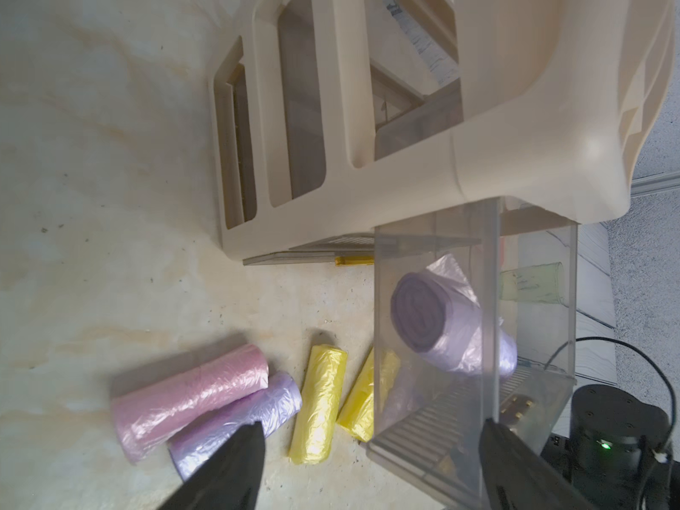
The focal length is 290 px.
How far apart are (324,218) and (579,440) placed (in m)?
0.29

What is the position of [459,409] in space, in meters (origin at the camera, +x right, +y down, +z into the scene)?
(0.048, 0.058, 0.107)

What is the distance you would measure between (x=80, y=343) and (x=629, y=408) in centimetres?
42.3

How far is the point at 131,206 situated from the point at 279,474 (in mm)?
249

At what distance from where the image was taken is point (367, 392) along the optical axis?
321 mm

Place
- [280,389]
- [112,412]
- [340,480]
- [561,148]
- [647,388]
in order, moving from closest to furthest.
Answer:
1. [561,148]
2. [112,412]
3. [280,389]
4. [340,480]
5. [647,388]

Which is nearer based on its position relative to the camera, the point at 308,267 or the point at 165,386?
the point at 165,386

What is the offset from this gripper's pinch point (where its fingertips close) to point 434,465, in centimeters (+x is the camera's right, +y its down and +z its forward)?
(3.1, 2.7, 2.1)

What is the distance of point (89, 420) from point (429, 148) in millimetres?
249

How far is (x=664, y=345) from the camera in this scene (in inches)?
22.41

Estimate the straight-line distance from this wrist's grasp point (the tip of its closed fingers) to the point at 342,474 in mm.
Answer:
283

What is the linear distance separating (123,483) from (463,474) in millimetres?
222

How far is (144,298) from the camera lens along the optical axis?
217 mm

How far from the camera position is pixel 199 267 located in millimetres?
242

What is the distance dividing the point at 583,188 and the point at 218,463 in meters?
0.13

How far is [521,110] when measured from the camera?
7.9 centimetres

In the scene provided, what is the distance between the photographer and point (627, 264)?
2.148 feet

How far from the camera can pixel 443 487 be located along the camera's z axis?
0.11 metres

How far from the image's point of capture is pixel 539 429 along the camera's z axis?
0.16 metres

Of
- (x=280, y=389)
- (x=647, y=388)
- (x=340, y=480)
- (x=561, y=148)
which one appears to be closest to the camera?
(x=561, y=148)

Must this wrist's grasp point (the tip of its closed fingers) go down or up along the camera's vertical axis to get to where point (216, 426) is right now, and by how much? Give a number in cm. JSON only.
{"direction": "down", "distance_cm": 6.3}

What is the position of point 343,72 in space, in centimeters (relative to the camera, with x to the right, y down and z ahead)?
(0.2, -7.9, 13.7)

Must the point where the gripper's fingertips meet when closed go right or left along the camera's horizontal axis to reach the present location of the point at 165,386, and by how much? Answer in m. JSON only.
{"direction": "left", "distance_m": 0.126}

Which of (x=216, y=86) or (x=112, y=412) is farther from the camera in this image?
(x=216, y=86)

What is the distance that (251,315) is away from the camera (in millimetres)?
266

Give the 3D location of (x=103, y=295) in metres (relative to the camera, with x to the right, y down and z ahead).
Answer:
(-0.155, 0.026, 0.203)
